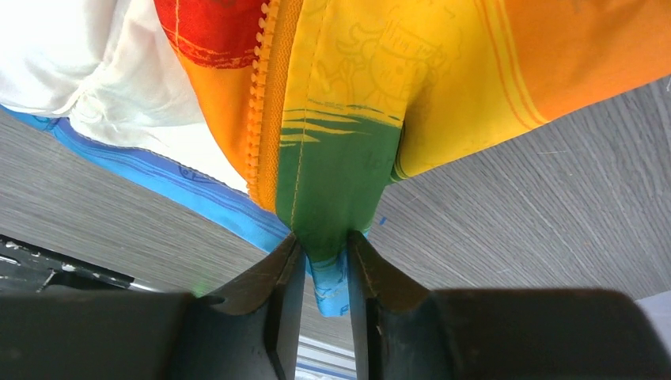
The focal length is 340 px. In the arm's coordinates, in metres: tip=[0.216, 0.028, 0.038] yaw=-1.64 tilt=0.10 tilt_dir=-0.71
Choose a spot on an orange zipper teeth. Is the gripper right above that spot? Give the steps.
Orange zipper teeth: at (259, 67)
Spot straight below the gripper: (324, 235)
Error right in the picture ≈ -0.016 m
Error up in the picture ≈ 0.080 m
Picture right, in the arm's axes = (cos(yaw), sin(yaw)) = (cos(-1.64), sin(-1.64)) = (-0.069, -0.998)
Picture up, in the arm's axes = (-sin(yaw), cos(yaw)) = (0.998, -0.069)
Move = error right × picture right + error up × picture up = -0.016 × (-0.069, -0.998) + 0.080 × (0.998, -0.069) = (0.081, 0.010) m
Goal = tip + move = (0.216, 0.028) + (0.081, 0.010) = (0.297, 0.038) m
Distance to move = √(0.081² + 0.010²) = 0.082 m
Lined up (within 0.02 m)? 0.082 ≥ 0.02, so no
